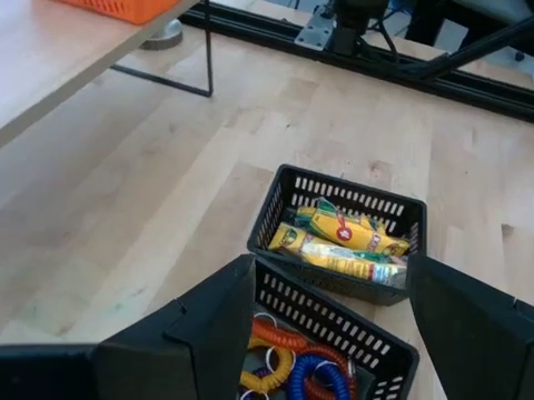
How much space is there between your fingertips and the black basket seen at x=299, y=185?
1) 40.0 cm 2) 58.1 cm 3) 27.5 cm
3)

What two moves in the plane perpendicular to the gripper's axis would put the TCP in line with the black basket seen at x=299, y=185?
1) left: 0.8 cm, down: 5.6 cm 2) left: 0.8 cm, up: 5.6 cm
1)

